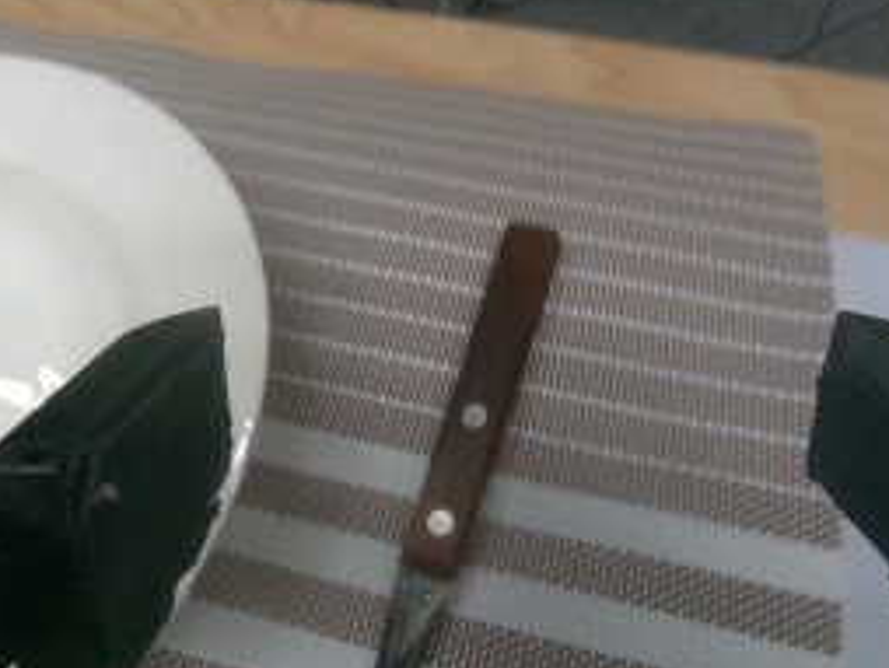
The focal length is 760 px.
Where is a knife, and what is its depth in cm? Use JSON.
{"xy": [474, 428], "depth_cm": 18.1}
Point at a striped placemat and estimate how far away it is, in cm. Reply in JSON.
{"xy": [642, 620], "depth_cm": 16.4}
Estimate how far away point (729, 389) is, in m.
0.193
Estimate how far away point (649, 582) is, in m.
0.168
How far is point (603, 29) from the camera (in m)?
1.241
